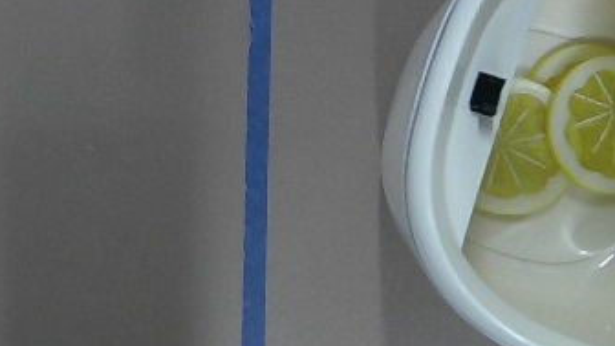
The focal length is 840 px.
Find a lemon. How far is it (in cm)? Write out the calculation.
Position in the image: (614, 116)
Opposite edges: (614, 55), (614, 194)
Size in the image = 194 - 55 = 139 px
Physical size: about 5.9 cm
Depth = focal length * physical size / size in the image = 840 * 5.9 / 139 = 35.7 cm
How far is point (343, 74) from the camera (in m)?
0.376
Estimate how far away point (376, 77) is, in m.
0.375
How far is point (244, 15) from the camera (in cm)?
38.0
